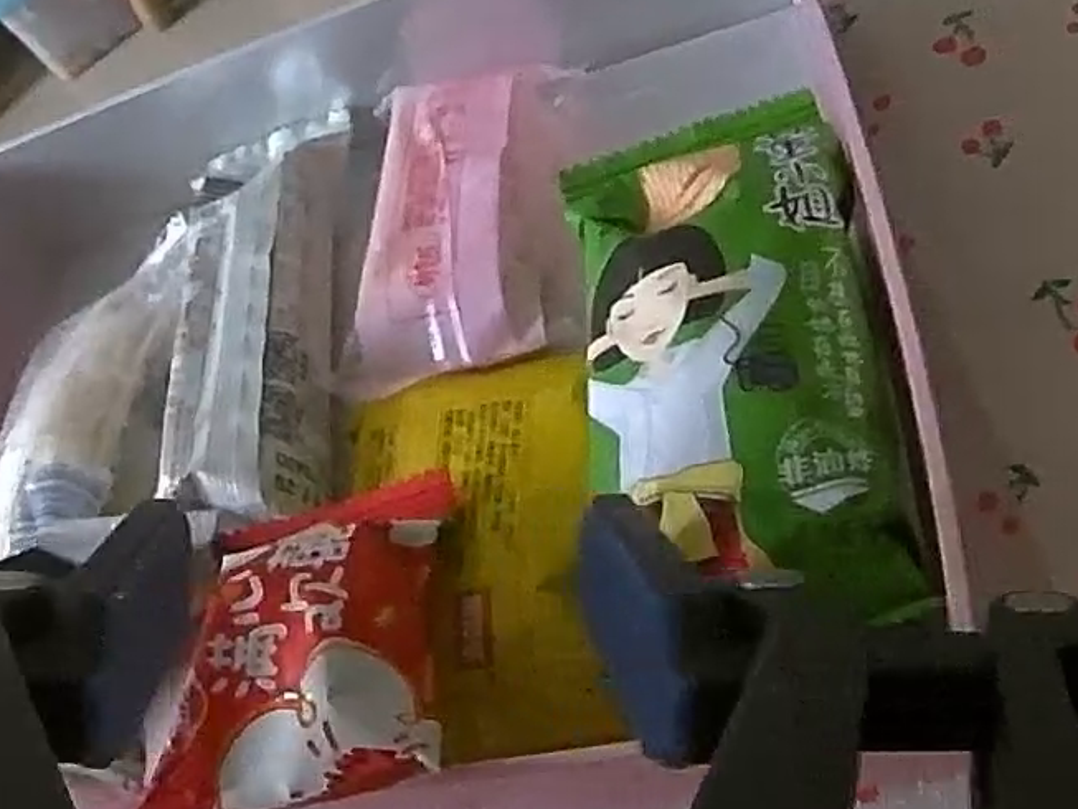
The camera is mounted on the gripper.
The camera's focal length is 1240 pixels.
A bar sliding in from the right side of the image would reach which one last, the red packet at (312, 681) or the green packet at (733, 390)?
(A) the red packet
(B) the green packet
A
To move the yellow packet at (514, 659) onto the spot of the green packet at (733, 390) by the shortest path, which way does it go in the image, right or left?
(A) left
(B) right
B
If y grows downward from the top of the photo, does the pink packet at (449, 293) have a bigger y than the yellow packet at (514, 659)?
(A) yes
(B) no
B
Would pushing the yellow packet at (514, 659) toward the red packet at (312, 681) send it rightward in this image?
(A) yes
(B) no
B
